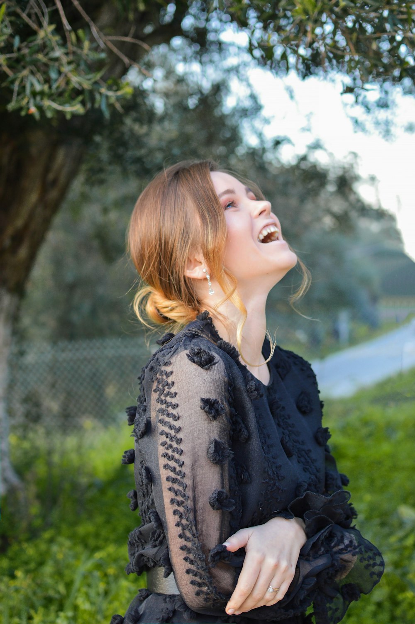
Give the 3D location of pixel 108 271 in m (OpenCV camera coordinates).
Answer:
(-1.38, -0.57, 7.45)

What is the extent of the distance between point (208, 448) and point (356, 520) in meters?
2.69

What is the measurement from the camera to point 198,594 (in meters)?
1.21

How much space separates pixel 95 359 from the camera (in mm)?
6832

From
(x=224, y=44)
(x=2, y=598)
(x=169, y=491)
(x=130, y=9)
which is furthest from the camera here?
(x=224, y=44)

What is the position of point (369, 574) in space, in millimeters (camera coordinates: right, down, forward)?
(427, 689, 1396)

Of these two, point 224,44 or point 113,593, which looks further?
point 224,44

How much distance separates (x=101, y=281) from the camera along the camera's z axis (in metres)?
7.65

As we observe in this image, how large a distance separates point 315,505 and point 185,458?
390mm

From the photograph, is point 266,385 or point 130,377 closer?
point 266,385

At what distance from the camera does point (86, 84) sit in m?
1.95

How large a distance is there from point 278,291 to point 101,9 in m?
4.81

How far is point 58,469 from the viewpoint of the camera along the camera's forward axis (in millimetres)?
4676

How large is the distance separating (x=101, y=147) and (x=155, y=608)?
9.78ft

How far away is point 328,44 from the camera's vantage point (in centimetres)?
174

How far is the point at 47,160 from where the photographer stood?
3215 millimetres

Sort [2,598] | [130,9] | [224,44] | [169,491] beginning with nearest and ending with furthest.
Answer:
[169,491], [130,9], [2,598], [224,44]

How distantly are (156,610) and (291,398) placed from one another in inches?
27.6

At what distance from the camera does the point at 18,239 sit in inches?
132

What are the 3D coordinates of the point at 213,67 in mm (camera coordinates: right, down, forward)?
(41, -1791, 3883)

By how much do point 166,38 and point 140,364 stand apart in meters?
4.80

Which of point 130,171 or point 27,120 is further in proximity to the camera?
point 130,171

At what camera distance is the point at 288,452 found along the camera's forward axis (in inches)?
57.6
